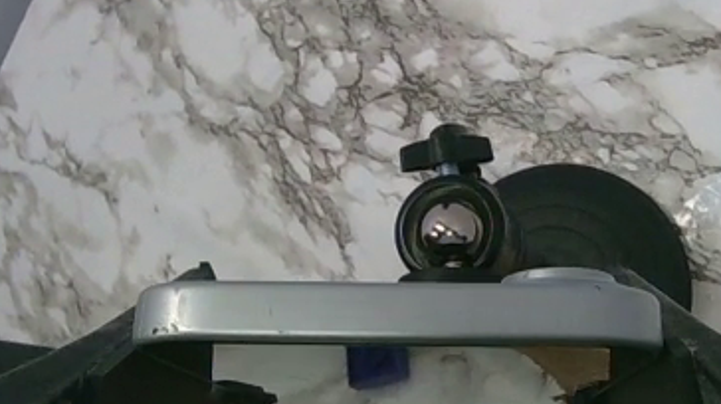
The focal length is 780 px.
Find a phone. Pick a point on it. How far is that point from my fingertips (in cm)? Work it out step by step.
Where the fingertips would meet: pixel (411, 287), depth: about 14.9 cm
Phone: pixel (399, 309), depth: about 9.8 cm
Forward = object depth - fingertip depth = 9.8 - 14.9 = -5.1 cm
Right of the fingertips: about 0.1 cm
Down from the fingertips: about -0.4 cm
Total distance = sqrt(forward^2 + right^2 + down^2) = sqrt((-5.1)^2 + 0.1^2 + (-0.4)^2) = 5.1 cm
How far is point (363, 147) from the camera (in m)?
0.42
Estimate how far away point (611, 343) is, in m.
0.10
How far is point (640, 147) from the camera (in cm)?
35.1
